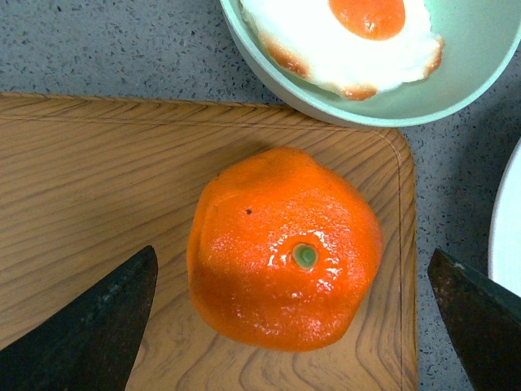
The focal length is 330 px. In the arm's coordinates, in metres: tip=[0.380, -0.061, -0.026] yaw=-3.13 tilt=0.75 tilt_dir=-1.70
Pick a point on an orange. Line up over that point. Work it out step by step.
Orange: pixel (285, 248)
Going straight down, the gripper lands at: (292, 259)
Error right in the picture ≈ -0.003 m
Error up in the picture ≈ 0.003 m
Picture right, in the arm's axes = (cos(yaw), sin(yaw)) = (cos(-3.13), sin(-3.13)) = (-1.000, -0.012)
Picture up, in the arm's axes = (-sin(yaw), cos(yaw)) = (0.012, -1.000)
Move = error right · picture right + error up · picture up = -0.003 · (-1.000, -0.012) + 0.003 · (0.012, -1.000) = (0.003, -0.003) m
New position = tip + move = (0.380, -0.061) + (0.003, -0.003) = (0.383, -0.064) m
Length of the move = √(0.003² + (-0.003)²) = 0.004 m
Already lined up (within 0.02 m)? 0.004 < 0.02, so yes
